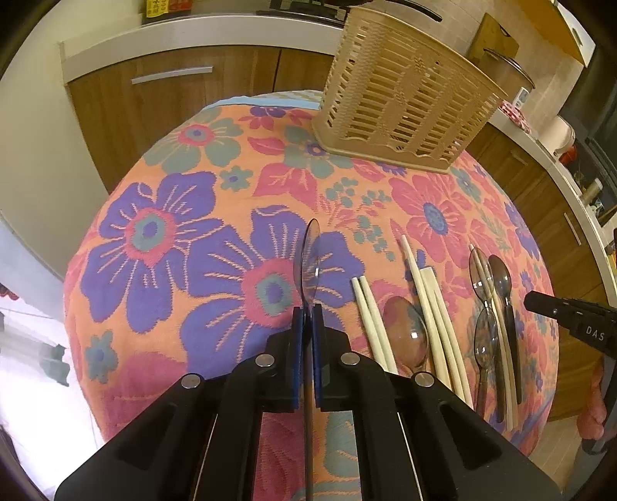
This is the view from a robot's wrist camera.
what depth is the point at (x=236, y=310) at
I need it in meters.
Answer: 0.125
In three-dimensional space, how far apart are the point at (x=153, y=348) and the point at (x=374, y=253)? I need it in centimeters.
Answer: 15.7
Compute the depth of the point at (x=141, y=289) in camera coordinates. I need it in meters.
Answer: 0.114
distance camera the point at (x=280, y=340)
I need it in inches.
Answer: 3.6
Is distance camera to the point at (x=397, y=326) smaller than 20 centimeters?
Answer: yes
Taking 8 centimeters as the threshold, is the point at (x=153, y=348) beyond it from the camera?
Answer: yes
